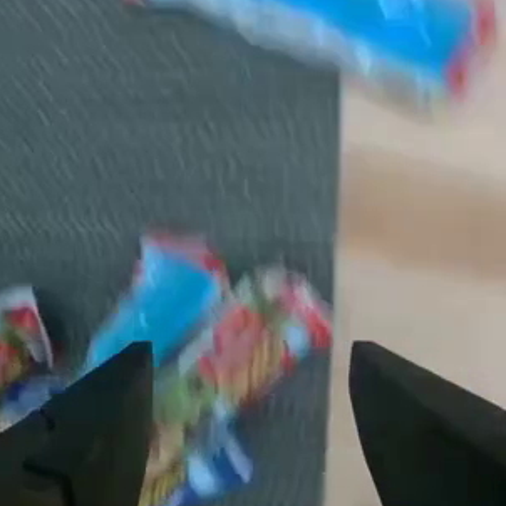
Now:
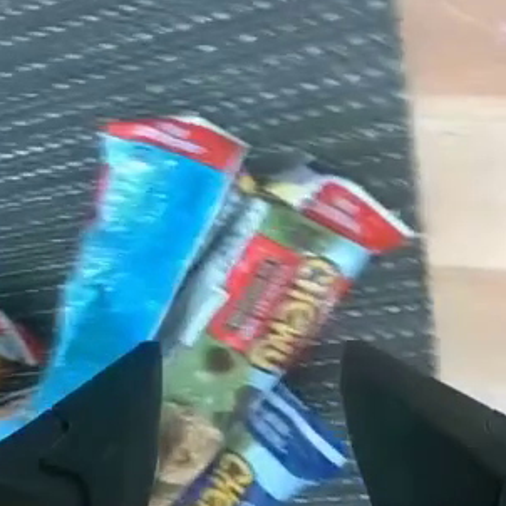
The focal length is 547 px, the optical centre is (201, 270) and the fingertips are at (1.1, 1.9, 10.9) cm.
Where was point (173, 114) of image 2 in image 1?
[191, 230]
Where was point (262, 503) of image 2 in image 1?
[188, 497]
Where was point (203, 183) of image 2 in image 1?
[202, 281]
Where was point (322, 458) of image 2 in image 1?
[234, 473]
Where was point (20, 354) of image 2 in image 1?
[46, 359]
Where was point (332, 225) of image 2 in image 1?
[289, 312]
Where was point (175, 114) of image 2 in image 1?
[192, 230]
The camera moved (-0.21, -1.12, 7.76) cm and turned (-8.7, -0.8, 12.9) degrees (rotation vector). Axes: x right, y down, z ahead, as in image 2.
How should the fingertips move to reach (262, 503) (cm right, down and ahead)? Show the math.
Match in image 1: (188, 497)
Lens distortion: small
With the camera's turn undone = (188, 497) rotated by (8.7, 0.8, -12.9) degrees = (236, 402)
Disparity in y = 402 - 503 = -101 px
Pixels from centre = 402 - 270 = 132 px
Depth = (focal length * move down - pixels from centre * move ahead) / disparity = (547 * (-1.12) - 132 * 7.76) / (-101) = (-612.64 - 1024.32) / (-101) = -1636.96 / (-101) = 16.2 cm
Right of the camera = (x - centre x) * depth / focal length = (262 - 201) * 16.2 / 547 = 1.8 cm
Down from the camera = (y - centre y) * depth / focal length = (503 - 270) * 16.2 / 547 = 6.9 cm
From the fingertips = (right, down, depth) - fingertips = (1.8, 6.9, 16.2) - (1.1, 1.9, 10.9) = (0.7, 5.0, 5.3) cm
Between the fingers? no
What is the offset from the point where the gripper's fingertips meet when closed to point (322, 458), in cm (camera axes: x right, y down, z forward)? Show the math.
Match in image 1: (234, 473)
Lens distortion: small
With the camera's turn undone = (234, 473) rotated by (8.7, 0.8, -12.9) degrees = (274, 371)
Disparity in y = 371 - 458 = -87 px
Pixels from centre = 371 - 270 = 101 px
Depth = (focal length * move down - pixels from centre * move ahead) / disparity = (547 * (-1.12) - 101 * 7.76) / (-87) = (-612.64 - 783.76) / (-87) = -1396.4 / (-87) = 16.1 cm
Right of the camera = (x - centre x) * depth / focal length = (322 - 201) * 16.1 / 547 = 3.6 cm
Down from the camera = (y - centre y) * depth / focal length = (458 - 270) * 16.1 / 547 = 5.5 cm
From the fingertips = (right, down, depth) - fingertips = (3.6, 5.5, 16.1) - (1.1, 1.9, 10.9) = (2.5, 3.6, 5.2) cm
Between the fingers? no
